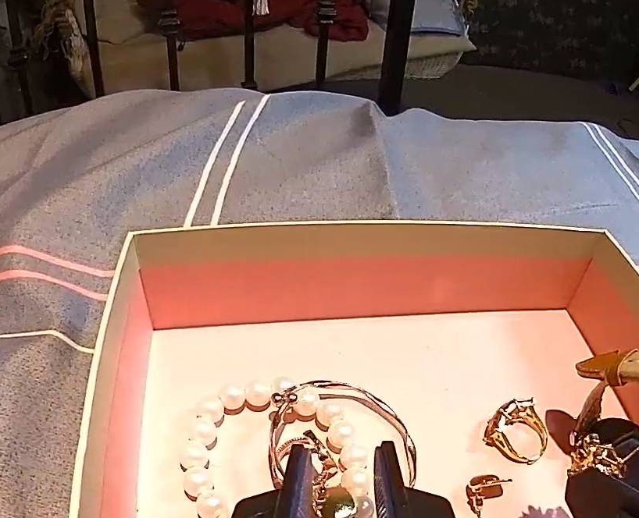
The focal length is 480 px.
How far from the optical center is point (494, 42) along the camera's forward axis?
2.103 meters

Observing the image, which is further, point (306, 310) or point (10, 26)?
point (10, 26)

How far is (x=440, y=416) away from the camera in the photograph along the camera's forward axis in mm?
165

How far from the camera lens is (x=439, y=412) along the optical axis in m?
0.166

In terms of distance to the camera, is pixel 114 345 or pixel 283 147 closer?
pixel 114 345

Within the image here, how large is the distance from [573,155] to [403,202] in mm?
176

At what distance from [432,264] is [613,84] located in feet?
9.220

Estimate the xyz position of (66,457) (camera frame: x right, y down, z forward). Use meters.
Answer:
(-0.087, 0.063, 0.136)

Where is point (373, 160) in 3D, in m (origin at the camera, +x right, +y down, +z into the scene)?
(0.032, -0.061, 0.290)

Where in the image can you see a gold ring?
[514,427]

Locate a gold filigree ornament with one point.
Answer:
(594,455)

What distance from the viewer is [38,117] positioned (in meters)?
0.330

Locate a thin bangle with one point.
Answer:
(347, 392)

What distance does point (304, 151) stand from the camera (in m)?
0.301

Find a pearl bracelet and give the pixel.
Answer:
(209, 433)

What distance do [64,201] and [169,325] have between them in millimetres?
100

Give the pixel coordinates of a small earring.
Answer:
[482, 490]

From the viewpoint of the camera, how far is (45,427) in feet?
0.468

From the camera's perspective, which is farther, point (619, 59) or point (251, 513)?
point (619, 59)

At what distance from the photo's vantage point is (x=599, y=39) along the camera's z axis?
7.082 ft

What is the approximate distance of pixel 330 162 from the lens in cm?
29.0
